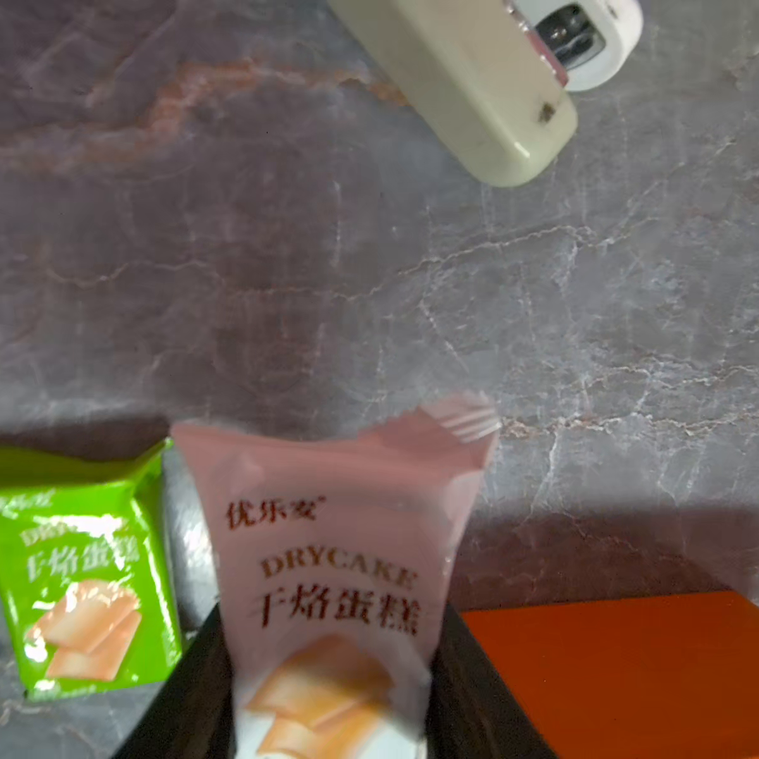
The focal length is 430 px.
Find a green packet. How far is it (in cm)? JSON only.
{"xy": [69, 515], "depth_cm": 11.5}
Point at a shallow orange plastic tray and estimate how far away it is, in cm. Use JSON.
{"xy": [672, 675], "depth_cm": 15.2}
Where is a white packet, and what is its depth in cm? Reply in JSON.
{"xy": [334, 523], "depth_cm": 7.1}
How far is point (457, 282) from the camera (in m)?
0.14
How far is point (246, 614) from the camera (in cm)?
7.5
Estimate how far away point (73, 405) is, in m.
0.12
